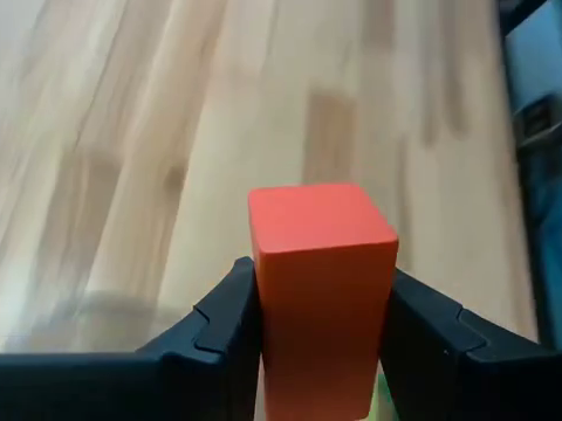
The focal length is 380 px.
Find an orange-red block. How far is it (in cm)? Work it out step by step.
Location: (323, 234)
Edge pixels: (263, 307), (386, 298)
Size in the image = √((386 − 263)² + (307 − 298)²) = 123 px
True size ≈ 2.8 cm
Depth = focal length × true size ÷ size in the image = 380 × 2.8 ÷ 123 = 8.7 cm
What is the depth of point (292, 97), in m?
0.335
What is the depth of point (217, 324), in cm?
6.7
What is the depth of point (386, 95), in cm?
37.2
